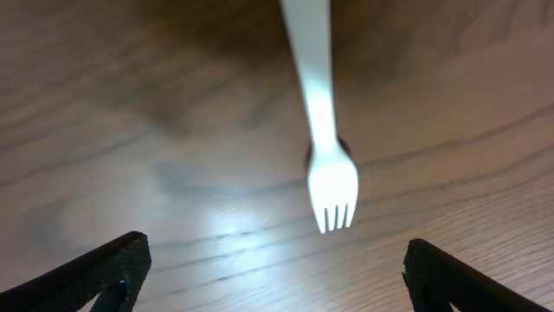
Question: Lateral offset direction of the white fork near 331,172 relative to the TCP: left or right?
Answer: right

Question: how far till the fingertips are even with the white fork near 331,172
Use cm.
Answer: around 6.4 cm

